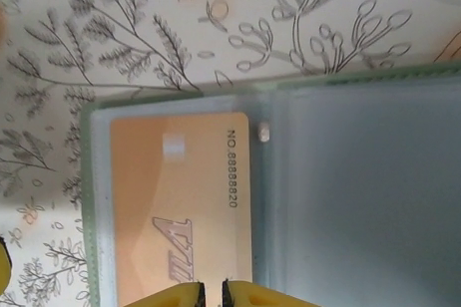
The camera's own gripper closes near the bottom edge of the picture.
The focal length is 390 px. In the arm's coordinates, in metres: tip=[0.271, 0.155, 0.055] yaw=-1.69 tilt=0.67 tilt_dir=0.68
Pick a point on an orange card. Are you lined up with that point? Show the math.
Orange card: at (177, 211)
Going straight down, the gripper lands at: (266, 263)
Offset right in the picture ≈ -0.030 m
Offset up in the picture ≈ 0.016 m
Picture right, in the arm's axes = (cos(yaw), sin(yaw)) = (cos(-1.69), sin(-1.69)) = (-0.119, -0.993)
Picture up, in the arm's axes = (-sin(yaw), cos(yaw)) = (0.993, -0.119)
Move = offset right * picture right + offset up * picture up = -0.030 * (-0.119, -0.993) + 0.016 * (0.993, -0.119) = (0.019, 0.028) m
Goal = tip + move = (0.271, 0.155) + (0.019, 0.028) = (0.290, 0.183) m
Length of the move = sqrt(0.019^2 + 0.028^2) = 0.034 m
Lined up (within 0.02 m)? 0.034 >= 0.02, so no
